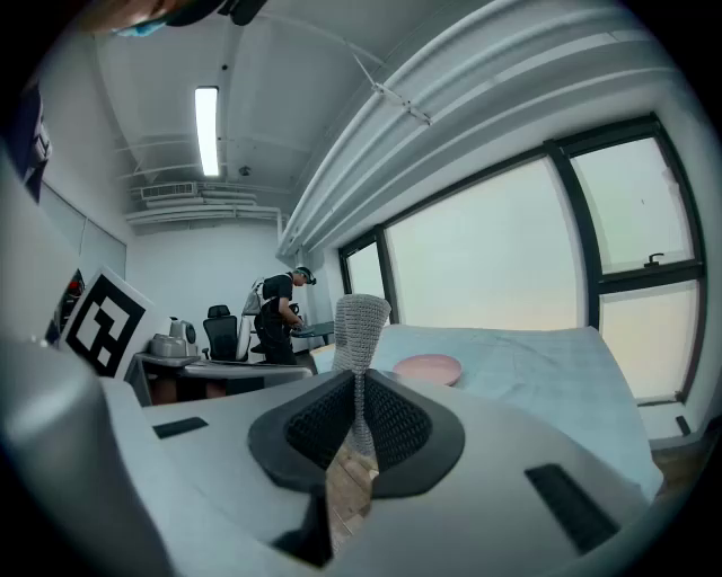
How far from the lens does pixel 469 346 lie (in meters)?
0.685

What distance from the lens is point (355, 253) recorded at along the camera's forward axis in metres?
2.342

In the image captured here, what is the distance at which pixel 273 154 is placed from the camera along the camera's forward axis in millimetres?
1939

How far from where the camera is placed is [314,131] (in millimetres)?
1722

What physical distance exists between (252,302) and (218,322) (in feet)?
3.803

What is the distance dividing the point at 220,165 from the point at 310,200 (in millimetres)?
1765

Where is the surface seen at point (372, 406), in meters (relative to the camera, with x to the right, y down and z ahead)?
(0.007, 0.076, 0.094)

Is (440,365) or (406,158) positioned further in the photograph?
(406,158)

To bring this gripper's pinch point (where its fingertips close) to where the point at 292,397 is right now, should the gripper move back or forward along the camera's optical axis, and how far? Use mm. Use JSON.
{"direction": "back", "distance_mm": 38}

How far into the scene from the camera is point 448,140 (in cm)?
83.2

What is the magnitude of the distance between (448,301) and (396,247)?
2.575 feet

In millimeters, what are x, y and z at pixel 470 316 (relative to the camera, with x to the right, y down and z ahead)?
(857, 240, 1193)

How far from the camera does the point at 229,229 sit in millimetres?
2401

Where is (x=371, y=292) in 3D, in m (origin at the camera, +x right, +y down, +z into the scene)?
(0.130, 0.088, 2.181)

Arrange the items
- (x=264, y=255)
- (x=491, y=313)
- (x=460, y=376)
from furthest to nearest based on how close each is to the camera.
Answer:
(x=264, y=255)
(x=491, y=313)
(x=460, y=376)

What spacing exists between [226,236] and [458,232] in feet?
10.769

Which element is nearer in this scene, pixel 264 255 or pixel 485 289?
pixel 485 289

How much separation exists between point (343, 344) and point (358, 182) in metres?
1.513

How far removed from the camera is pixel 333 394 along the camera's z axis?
0.081 metres

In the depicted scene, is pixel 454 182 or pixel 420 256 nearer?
pixel 454 182

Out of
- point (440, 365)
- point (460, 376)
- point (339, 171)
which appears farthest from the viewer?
point (339, 171)

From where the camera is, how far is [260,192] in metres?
2.529

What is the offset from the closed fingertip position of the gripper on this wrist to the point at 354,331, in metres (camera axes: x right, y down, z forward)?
(0.003, -0.023, 0.003)

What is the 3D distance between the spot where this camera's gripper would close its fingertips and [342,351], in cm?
1.2

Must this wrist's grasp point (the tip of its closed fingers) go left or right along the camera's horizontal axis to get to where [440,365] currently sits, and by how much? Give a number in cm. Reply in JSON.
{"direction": "right", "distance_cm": 30.6}

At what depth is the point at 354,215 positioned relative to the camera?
1745mm

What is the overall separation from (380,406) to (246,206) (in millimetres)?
3141
